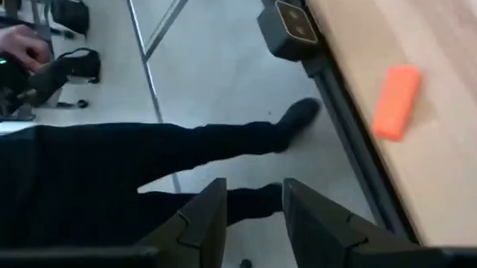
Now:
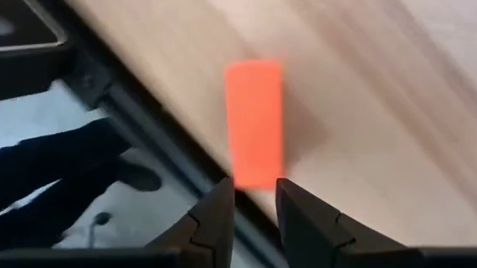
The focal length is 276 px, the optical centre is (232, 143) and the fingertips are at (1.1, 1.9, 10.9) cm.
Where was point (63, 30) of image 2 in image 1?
[316, 37]
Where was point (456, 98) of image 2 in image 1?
out of view
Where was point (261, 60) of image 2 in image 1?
[410, 66]
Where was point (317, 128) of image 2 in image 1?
[431, 110]
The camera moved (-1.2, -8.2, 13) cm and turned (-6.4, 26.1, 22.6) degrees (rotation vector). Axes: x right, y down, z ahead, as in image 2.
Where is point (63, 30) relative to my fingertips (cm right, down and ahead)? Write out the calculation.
In image 1: (316, 37)
Lens distortion: small
Without the rotation = (316, 37) rotated by (6.4, -26.1, -22.6) degrees = (135, -1)
Disparity in x = 135 - 63 = 72 px
Pixels from centre = 135 - 232 = -97 px
Depth = (focal length * move right - pixels from centre * move ahead) / disparity = (276 * (-1.2) - (-97) * 13) / 72 = (-331.2 - (-1261)) / 72 = 929.8 / 72 = 12.9 cm
Right of the camera = (x - centre x) * depth / focal length = (63 - 232) * 12.9 / 276 = -7.9 cm
Down from the camera = (y - centre y) * depth / focal length = (30 - 143) * 12.9 / 276 = -5.3 cm
From the fingertips = (right, down, depth) - fingertips = (-7.9, -5.3, 12.9) - (1.1, 1.9, 10.9) = (-9.0, -7.2, 2.0) cm
Would closing now pinch that exact spot? no
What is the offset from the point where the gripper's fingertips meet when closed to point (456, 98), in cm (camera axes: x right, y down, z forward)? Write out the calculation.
In image 1: out of view, so can't triangulate
Depth: about 9.8 cm
Right of the camera = (x - centre x) * depth / focal length = (456 - 232) * 9.8 / 276 = 8.0 cm
Down from the camera = (y - centre y) * depth / focal length = (98 - 143) * 9.8 / 276 = -1.6 cm
From the fingertips = (right, down, depth) - fingertips = (8.0, -1.6, 9.8) - (1.1, 1.9, 10.9) = (6.9, -3.5, -1.1) cm
Would closing now pinch that exact spot? no
